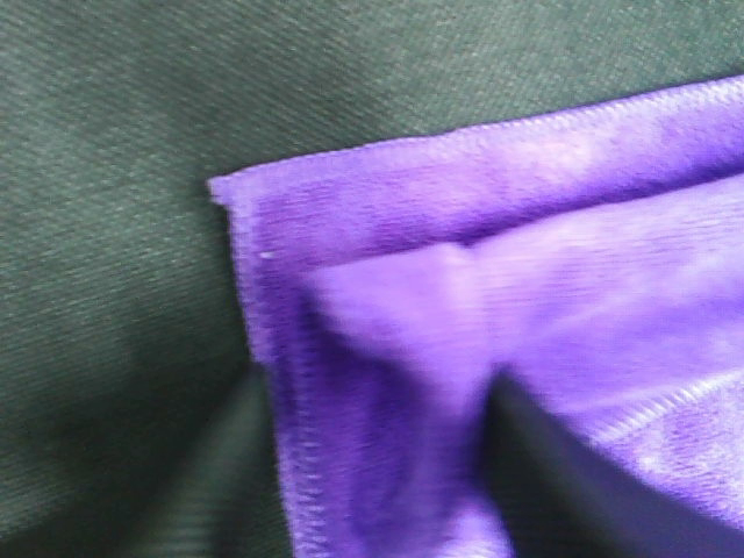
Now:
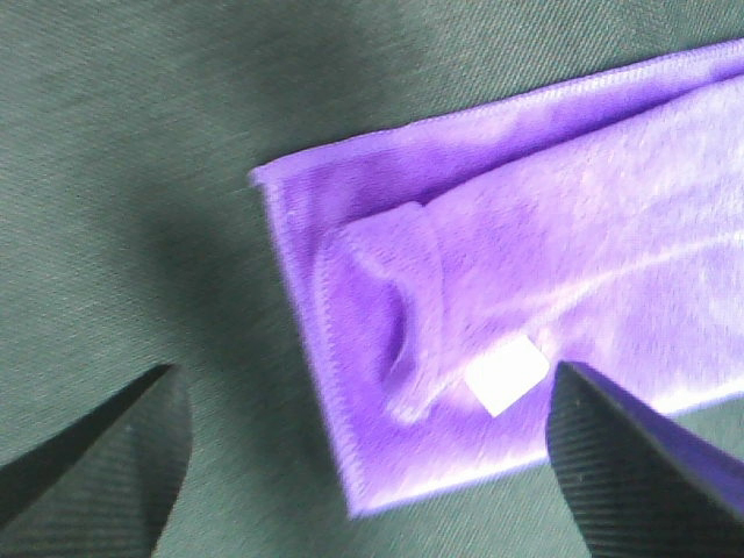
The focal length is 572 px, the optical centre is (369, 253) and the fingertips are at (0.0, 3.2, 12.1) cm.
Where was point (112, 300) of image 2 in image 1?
out of view
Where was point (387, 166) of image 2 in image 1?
[419, 193]
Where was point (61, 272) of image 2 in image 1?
out of view
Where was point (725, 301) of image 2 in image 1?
out of view
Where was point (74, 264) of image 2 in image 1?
out of view
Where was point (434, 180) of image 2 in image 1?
[489, 218]
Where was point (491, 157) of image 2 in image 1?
[575, 189]
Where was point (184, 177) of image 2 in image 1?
[95, 188]
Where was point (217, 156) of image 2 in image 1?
[152, 159]
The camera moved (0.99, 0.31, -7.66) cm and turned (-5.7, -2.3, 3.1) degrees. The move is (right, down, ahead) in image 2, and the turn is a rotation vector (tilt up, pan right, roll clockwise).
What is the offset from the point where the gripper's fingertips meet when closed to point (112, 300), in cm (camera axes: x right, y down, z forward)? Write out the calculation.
Same point in image 1: out of view, so can't triangulate
Depth by eye ≈ 20.5 cm
Right of the camera = (x − centre x) × depth / focal length = (112 − 369) × 20.5 / 572 = -9.2 cm
Down from the camera = (y − centre y) × depth / focal length = (300 − 253) × 20.5 / 572 = 1.7 cm
Offset = (right, down, depth) − fingertips = (-9.2, 1.7, 20.5) − (0.0, 3.2, 12.1) = (-9.2, -1.5, 8.4) cm
If I closed now, would that point be between the fingertips? no
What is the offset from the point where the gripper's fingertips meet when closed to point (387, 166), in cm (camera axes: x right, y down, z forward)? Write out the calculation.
Same point in image 1: (419, 193)
Lens distortion: small
Corrected for the turn = (419, 193) rotated by (5.7, 2.3, -3.1) degrees = (438, 131)
Shift in x = 438 − 387 = 51 px
Pixels from centre = 438 − 369 = 69 px
Depth = (focal length × move right − pixels from centre × move ahead) / shift = (572 × 0.99 − 69 × (-7.66)) / 51 = (566.28 − (-528.54)) / 51 = 1094.82 / 51 = 21.5 cm
Right of the camera = (x − centre x) × depth / focal length = (387 − 369) × 21.5 / 572 = 0.7 cm
Down from the camera = (y − centre y) × depth / focal length = (166 − 253) × 21.5 / 572 = -3.3 cm
Offset = (right, down, depth) − fingertips = (0.7, -3.3, 21.5) − (0.0, 3.2, 12.1) = (0.7, -6.5, 9.4) cm
If I closed now, would that point be between the fingertips? no
